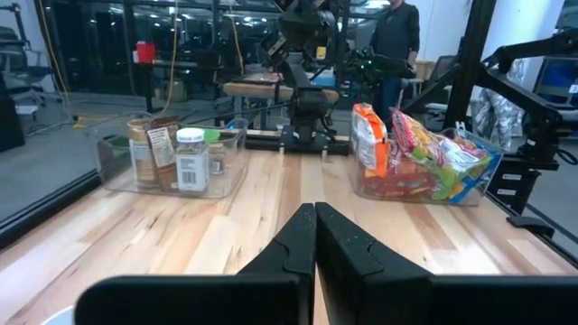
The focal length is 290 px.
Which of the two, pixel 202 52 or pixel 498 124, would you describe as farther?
pixel 202 52

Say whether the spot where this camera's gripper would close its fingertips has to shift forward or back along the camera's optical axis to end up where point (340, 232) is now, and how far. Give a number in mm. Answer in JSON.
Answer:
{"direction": "back", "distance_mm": 30}

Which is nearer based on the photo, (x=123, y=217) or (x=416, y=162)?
(x=123, y=217)

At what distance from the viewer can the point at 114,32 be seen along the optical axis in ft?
13.994

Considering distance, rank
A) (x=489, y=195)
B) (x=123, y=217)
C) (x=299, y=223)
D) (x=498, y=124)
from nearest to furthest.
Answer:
(x=299, y=223) < (x=123, y=217) < (x=489, y=195) < (x=498, y=124)

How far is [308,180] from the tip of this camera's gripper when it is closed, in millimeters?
491

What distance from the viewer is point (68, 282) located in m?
0.311

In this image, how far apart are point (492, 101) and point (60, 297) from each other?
2.420 metres

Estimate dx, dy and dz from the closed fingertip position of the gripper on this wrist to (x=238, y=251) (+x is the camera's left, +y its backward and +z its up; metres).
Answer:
(0.077, -0.268, -0.092)

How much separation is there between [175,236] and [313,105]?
0.445 metres

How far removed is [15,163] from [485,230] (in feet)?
11.444

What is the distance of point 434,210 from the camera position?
1.658 ft

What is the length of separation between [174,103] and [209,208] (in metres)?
4.570

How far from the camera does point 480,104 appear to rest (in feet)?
6.846

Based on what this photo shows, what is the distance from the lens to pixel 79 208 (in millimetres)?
446

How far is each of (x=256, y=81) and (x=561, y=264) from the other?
192.7 centimetres

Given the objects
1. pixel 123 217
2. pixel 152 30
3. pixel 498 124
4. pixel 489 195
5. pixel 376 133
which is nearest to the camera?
pixel 123 217

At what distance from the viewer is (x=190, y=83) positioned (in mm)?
4498

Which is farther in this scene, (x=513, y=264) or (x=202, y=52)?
(x=202, y=52)

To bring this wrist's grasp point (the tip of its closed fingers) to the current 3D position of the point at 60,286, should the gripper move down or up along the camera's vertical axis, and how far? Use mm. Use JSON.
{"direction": "down", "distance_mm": 109}

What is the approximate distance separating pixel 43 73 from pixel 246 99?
3.996 meters

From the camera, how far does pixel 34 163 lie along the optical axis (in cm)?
260.4

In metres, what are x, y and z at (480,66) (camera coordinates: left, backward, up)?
(-0.426, -0.652, 0.223)

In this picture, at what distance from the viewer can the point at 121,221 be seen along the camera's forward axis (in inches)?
16.63

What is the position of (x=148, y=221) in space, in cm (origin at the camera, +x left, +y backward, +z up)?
(20.8, -42.7, -8.2)

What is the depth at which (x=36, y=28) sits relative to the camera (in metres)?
4.076

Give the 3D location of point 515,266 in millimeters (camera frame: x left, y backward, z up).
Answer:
(-292, -377, -132)
